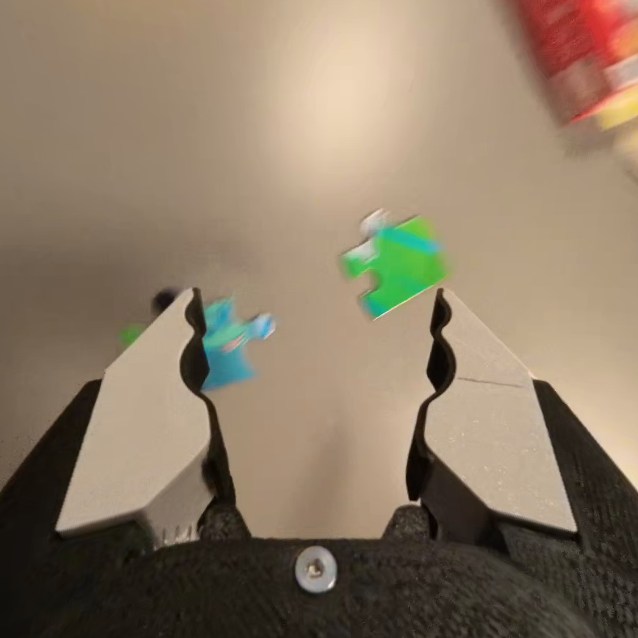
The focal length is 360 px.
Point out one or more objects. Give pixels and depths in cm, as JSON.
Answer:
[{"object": "red box", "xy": [614, 6], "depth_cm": 22.8}]

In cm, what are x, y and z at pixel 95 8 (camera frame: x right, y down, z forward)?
(-12.2, -16.9, 19.6)

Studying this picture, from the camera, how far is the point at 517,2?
0.262 meters

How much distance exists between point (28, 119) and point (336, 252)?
17.4 centimetres

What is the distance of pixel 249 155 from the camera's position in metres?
0.209

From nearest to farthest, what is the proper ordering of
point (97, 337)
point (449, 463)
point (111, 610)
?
1. point (111, 610)
2. point (449, 463)
3. point (97, 337)

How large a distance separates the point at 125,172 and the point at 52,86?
0.056 meters

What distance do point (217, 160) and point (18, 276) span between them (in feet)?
0.382

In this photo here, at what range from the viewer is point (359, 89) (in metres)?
0.228

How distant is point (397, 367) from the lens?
0.711ft

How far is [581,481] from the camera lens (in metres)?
0.065

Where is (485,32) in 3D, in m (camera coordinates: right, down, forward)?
(0.117, -0.202, 0.254)

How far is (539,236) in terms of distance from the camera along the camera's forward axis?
0.250 metres

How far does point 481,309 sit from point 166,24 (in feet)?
0.827

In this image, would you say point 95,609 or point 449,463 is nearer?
point 95,609

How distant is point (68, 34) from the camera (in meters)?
0.192

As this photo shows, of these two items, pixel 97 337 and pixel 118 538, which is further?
pixel 97 337

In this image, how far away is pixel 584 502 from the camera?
6.2cm
